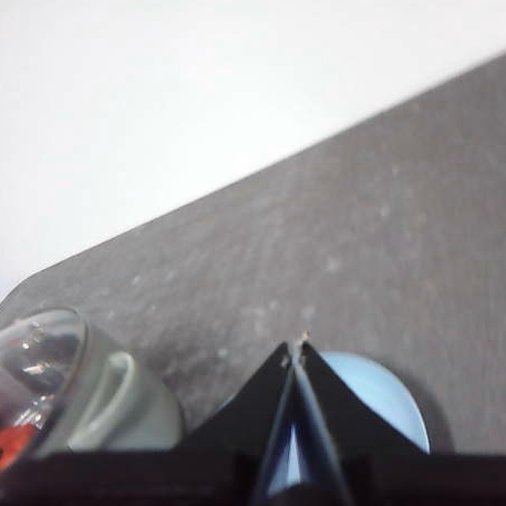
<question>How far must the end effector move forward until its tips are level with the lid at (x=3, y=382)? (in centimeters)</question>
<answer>27.1 cm</answer>
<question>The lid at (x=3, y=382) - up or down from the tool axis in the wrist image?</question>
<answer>down</answer>
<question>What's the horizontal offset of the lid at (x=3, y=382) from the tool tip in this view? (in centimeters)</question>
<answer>left: 26.4 cm</answer>
